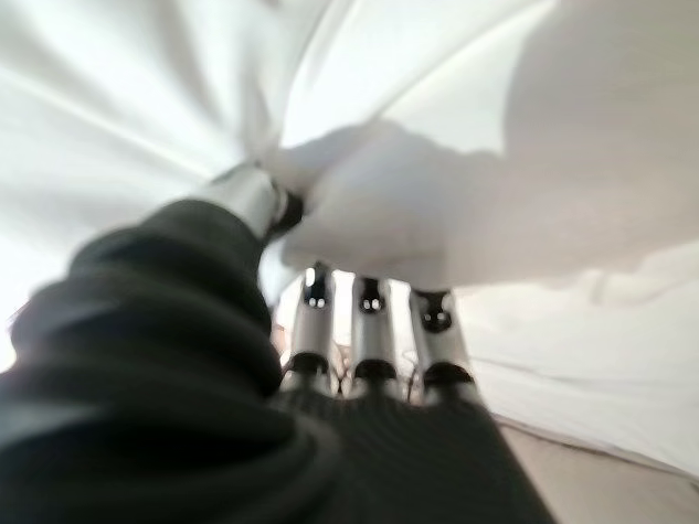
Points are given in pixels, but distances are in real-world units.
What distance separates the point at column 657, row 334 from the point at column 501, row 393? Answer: ~33.9 cm
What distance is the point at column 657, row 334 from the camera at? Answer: ~37.3 cm
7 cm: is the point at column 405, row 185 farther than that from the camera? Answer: yes
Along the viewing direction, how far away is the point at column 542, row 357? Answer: ~49.8 cm
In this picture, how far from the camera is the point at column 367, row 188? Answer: ~13.6 cm
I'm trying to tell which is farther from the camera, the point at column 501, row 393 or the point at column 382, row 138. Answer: the point at column 501, row 393
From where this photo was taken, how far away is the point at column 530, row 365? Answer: ~53.4 cm
